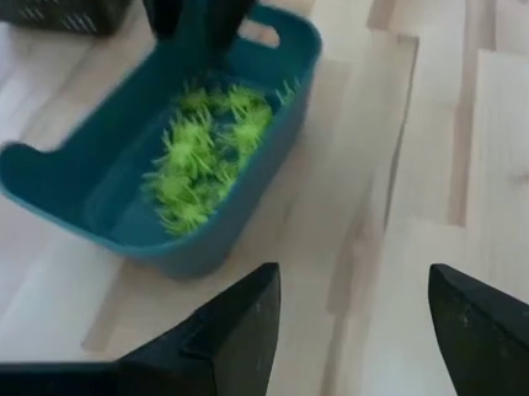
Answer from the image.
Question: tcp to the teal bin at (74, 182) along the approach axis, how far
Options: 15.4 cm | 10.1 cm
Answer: 10.1 cm

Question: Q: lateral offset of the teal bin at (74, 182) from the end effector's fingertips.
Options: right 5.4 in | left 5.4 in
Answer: left 5.4 in

